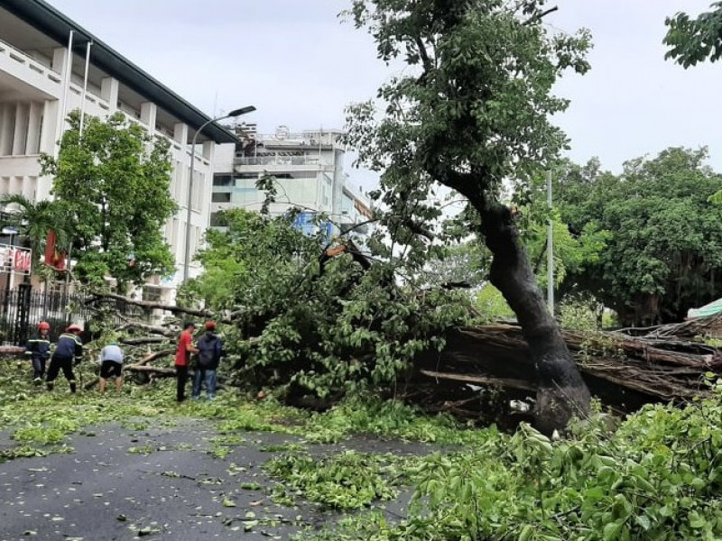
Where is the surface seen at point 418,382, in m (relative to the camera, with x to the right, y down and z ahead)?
(1.03, 2.02, 11.46)

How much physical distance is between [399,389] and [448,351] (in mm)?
1138

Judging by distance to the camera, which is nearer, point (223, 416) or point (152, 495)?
point (152, 495)

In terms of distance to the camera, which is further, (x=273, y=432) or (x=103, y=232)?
(x=103, y=232)

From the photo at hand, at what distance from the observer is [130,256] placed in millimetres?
25062

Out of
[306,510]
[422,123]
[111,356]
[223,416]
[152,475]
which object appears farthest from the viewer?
[111,356]

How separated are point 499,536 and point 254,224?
416 inches

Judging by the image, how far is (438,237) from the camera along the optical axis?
11992 mm

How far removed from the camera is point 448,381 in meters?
11.3

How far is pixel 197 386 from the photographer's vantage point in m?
13.0

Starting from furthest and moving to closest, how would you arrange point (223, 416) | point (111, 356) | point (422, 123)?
1. point (111, 356)
2. point (223, 416)
3. point (422, 123)

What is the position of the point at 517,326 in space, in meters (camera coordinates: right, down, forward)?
(2.67, 0.96, 10.84)

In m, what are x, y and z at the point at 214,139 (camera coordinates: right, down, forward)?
(-11.11, -9.94, 48.19)

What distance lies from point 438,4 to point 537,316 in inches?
199

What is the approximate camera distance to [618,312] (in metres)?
37.0

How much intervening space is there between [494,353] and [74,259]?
19.4 meters

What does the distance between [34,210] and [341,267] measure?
15.4 metres

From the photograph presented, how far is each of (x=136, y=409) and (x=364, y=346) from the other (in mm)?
4136

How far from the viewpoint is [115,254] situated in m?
24.0

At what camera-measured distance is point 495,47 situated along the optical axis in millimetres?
8945

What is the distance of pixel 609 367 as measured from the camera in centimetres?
998

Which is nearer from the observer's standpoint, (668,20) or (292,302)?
(668,20)

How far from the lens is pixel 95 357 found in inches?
624
